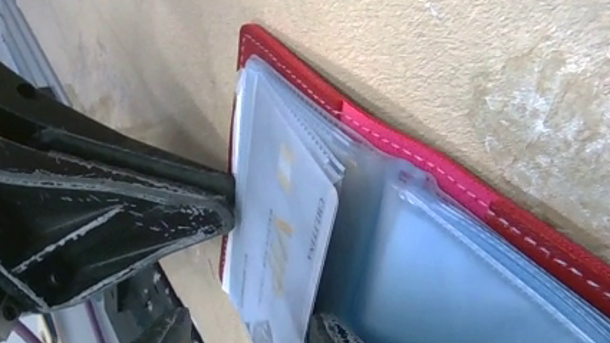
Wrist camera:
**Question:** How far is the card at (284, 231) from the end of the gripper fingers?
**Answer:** The straight-line distance between the gripper tips and the card at (284, 231) is 26 mm.

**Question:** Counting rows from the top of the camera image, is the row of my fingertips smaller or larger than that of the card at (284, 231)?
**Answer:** The row number is larger for the fingertips.

